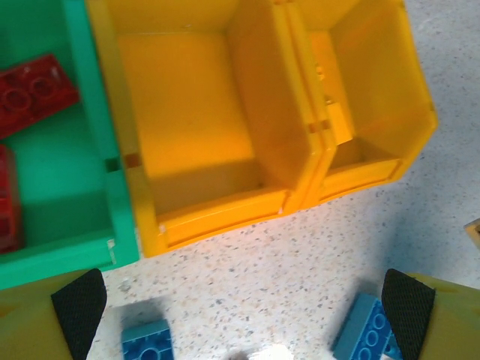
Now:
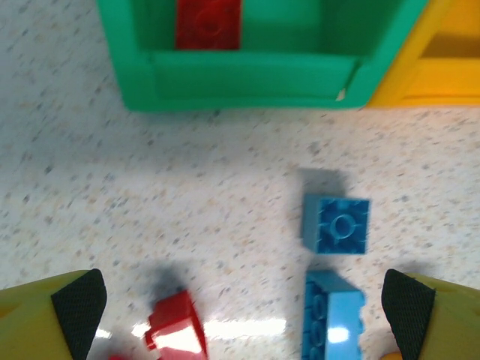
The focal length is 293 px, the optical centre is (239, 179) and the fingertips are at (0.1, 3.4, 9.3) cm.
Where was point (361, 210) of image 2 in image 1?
[166, 336]
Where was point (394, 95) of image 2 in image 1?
[158, 246]
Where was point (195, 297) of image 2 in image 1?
out of view
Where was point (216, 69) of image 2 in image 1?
out of view
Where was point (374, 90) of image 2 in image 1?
[140, 249]
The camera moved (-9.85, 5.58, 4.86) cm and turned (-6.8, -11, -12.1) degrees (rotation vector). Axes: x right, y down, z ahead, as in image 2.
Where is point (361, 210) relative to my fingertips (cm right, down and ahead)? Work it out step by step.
Match in image 1: (166, 336)
Lens distortion: small
Corrected for the turn = (166, 336) rotated by (6.8, 11, 12.1) degrees = (201, 278)
Disparity in x = 201 − 361 = -160 px
Pixels from centre = 201 − 239 = -38 px
Depth = (focal length × move right − pixels from centre × move ahead) / disparity = (293 × (-9.85) − (-38) × 4.86) / (-160) = (-2886.05 − (-184.68)) / (-160) = -2701.37 / (-160) = 16.9 cm
Right of the camera = (x − centre x) × depth / focal length = (361 − 239) × 16.9 / 293 = 7.0 cm
Down from the camera = (y − centre y) × depth / focal length = (210 − 179) × 16.9 / 293 = 1.8 cm
Offset = (right, down, depth) − fingertips = (7.0, 1.8, 16.9) − (0.1, 3.4, 9.3) = (6.9, -1.6, 7.6) cm
Between the fingers? no
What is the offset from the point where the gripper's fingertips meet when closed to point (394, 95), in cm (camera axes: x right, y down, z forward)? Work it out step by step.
Match in image 1: (158, 246)
Lens distortion: small
Corrected for the turn = (158, 246) rotated by (6.8, 11, 12.1) degrees = (209, 197)
Disparity in x = 209 − 394 = -185 px
Pixels from centre = 209 − 239 = -30 px
Depth = (focal length × move right − pixels from centre × move ahead) / disparity = (293 × (-9.85) − (-30) × 4.86) / (-185) = (-2886.05 − (-145.8)) / (-185) = -2740.25 / (-185) = 14.8 cm
Right of the camera = (x − centre x) × depth / focal length = (394 − 239) × 14.8 / 293 = 7.8 cm
Down from the camera = (y − centre y) × depth / focal length = (95 − 179) × 14.8 / 293 = -4.2 cm
Offset = (right, down, depth) − fingertips = (7.8, -4.2, 14.8) − (0.1, 3.4, 9.3) = (7.7, -7.6, 5.5) cm
Between the fingers? no
